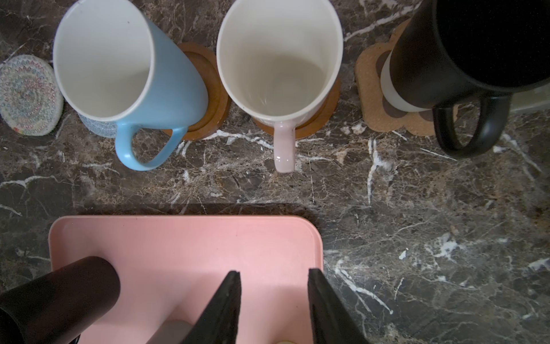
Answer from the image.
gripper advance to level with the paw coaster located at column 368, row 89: 16.7 centimetres
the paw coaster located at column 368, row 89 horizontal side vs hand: right
